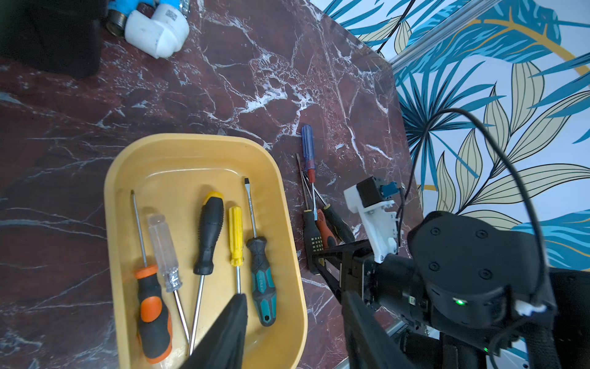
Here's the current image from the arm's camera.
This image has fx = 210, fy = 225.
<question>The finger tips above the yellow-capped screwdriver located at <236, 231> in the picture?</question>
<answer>Nope.</answer>
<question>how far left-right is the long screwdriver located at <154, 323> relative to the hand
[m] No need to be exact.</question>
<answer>Should be 0.13 m to the left.</answer>
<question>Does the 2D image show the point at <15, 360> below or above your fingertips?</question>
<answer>In the 2D image, the point at <15, 360> is below the fingertips.</answer>
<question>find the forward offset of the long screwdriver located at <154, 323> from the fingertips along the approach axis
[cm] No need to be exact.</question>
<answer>5 cm ahead.</answer>
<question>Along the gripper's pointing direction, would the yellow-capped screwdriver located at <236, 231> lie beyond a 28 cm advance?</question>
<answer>Nope</answer>
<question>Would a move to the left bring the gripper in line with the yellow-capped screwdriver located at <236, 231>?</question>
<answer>Yep</answer>
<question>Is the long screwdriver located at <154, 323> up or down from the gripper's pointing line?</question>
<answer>For pointing at the long screwdriver located at <154, 323>, the required vertical shift in the gripper's own frame is down.</answer>
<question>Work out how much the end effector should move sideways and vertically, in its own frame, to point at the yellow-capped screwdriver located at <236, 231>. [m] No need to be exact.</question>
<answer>The gripper should go 0.07 m to the left and 0.08 m down.</answer>
